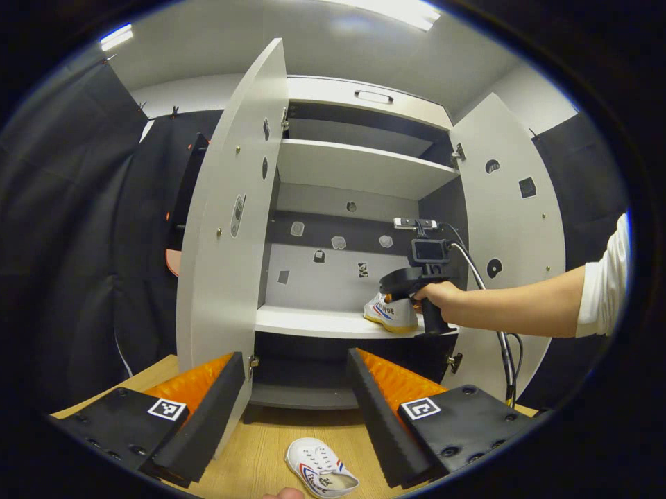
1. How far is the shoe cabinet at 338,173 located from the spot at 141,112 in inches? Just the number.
65.6
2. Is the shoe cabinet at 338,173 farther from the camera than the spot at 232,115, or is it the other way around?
shoe cabinet at 338,173
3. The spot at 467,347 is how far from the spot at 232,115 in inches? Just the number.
24.3
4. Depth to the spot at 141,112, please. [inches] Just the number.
33.4
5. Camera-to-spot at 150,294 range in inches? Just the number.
31.3
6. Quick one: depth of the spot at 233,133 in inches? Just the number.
7.1
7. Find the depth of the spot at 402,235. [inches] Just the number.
28.3
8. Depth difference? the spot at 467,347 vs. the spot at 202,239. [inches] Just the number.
9.4
